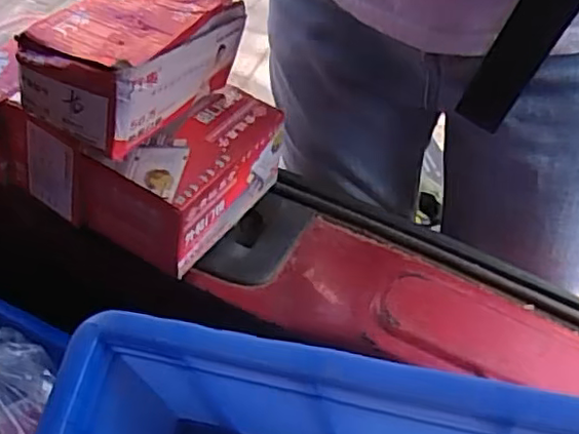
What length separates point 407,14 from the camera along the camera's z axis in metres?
0.44

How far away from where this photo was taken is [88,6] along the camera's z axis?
0.41m

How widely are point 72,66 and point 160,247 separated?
0.447 feet

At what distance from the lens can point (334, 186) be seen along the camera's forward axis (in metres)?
0.59

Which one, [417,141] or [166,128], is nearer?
[166,128]

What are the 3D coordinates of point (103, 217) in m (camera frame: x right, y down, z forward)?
(-0.133, 0.000, 0.457)

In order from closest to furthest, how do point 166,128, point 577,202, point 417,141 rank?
point 166,128, point 577,202, point 417,141

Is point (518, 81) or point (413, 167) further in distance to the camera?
point (413, 167)

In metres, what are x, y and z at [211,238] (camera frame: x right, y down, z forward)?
(-0.057, 0.016, 0.472)

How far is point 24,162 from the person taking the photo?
1.543 feet

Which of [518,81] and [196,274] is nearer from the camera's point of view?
[518,81]

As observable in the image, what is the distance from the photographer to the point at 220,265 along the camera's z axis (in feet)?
1.60

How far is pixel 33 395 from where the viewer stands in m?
0.47

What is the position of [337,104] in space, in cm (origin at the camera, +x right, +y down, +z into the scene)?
(3.9, -9.3, 53.6)

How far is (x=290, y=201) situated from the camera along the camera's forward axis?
21.38 inches

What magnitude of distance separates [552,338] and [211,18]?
0.31 meters

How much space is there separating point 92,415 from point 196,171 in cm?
17.3

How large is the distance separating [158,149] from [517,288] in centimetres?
28.2

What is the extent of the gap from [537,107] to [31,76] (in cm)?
34.4

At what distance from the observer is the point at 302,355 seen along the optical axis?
29.5 cm

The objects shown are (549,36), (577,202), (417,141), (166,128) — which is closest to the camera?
(549,36)

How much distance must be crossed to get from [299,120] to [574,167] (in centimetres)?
21.5

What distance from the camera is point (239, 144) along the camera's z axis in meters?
0.46
